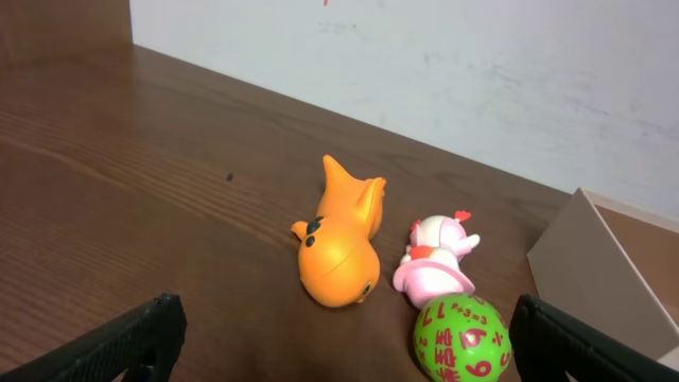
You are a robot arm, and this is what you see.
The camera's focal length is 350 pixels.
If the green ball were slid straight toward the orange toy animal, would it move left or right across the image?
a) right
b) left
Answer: b
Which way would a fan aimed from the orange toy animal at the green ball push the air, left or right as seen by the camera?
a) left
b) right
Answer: b
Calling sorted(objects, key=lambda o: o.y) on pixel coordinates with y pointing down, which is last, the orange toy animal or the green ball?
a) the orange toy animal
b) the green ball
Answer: b
